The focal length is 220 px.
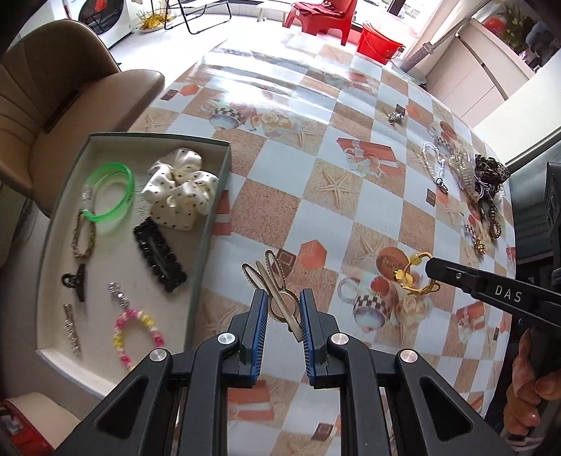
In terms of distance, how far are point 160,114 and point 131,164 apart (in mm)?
90

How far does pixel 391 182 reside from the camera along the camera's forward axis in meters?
0.279

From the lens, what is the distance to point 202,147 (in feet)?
0.736

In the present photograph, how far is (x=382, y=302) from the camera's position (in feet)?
0.751

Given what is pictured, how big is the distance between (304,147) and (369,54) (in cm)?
158.1

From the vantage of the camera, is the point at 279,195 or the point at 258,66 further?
the point at 258,66

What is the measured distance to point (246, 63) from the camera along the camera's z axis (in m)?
0.312

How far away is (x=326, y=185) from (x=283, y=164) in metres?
0.056

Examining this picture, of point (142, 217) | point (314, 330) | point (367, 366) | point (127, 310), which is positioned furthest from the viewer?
point (142, 217)

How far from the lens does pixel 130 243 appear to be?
20.2 centimetres

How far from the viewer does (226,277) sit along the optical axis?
0.214 m

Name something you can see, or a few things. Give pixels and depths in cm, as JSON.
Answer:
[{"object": "tray", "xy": [208, 222], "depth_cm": 19.2}]

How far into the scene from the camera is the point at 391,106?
330 millimetres

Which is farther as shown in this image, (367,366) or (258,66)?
(258,66)

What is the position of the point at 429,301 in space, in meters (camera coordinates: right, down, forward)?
(0.197, 0.095, 0.238)

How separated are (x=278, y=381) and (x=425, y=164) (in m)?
0.374

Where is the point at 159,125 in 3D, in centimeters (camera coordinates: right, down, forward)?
(-16.5, -14.2, 25.4)

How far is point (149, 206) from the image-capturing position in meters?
0.216
